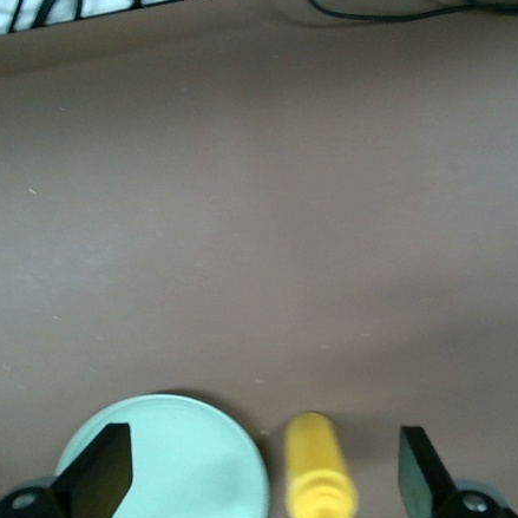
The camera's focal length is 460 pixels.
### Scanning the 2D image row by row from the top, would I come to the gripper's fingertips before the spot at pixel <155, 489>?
Yes.

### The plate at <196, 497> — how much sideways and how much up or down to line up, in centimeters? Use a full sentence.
To aim the arm at the plate at <196, 497>, jog it 9.1 cm left and 20.1 cm down.

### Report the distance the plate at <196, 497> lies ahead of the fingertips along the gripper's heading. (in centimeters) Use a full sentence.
The approach-axis offset between the TCP and the plate at <196, 497> is 27.0 cm.

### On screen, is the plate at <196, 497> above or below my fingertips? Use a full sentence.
In the image, the plate at <196, 497> is below the fingertips.

